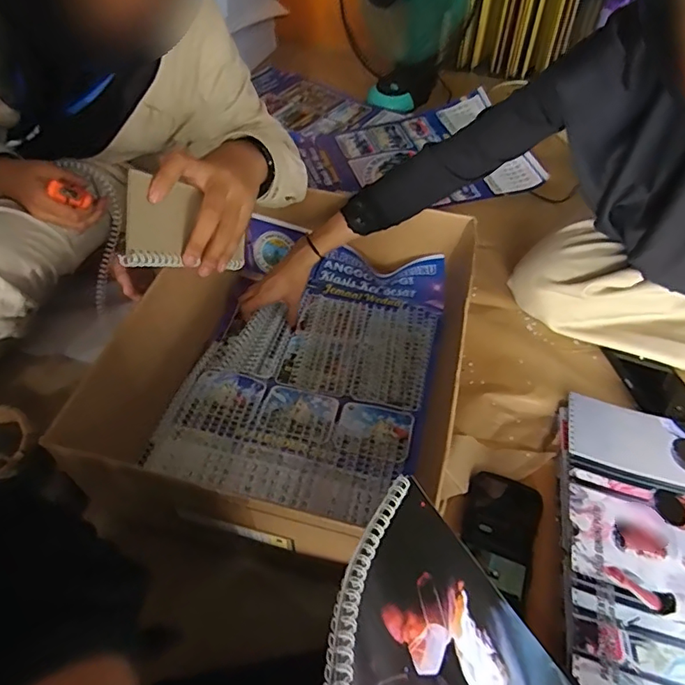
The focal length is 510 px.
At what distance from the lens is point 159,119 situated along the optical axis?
2.410 feet

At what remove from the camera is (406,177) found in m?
0.641

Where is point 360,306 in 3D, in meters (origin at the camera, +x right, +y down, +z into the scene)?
(0.027, -0.055, 0.776)

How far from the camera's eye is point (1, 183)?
2.127 ft

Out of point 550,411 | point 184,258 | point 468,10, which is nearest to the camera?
point 184,258

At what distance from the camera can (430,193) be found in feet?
2.158

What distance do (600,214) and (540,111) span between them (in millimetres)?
179

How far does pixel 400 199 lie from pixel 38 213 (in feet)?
1.508

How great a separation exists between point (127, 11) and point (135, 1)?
0.019m

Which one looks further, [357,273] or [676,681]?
[357,273]

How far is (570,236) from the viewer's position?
0.767 meters

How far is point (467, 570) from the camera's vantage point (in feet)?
1.156

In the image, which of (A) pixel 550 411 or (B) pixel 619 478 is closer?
(B) pixel 619 478

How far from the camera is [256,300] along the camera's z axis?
70.0 cm

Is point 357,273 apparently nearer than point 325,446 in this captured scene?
No

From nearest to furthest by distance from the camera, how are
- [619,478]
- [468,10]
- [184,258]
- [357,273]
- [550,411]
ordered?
[184,258] < [619,478] < [550,411] < [357,273] < [468,10]

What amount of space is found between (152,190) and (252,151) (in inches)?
7.15

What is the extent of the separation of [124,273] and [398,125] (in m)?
0.725

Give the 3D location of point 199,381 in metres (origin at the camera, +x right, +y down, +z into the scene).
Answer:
(-0.189, 0.052, 0.672)

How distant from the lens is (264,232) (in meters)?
0.772

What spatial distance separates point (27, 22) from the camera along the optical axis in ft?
1.815

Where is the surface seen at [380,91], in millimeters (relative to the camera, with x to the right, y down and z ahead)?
(92, -608, 1225)

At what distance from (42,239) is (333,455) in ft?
1.474
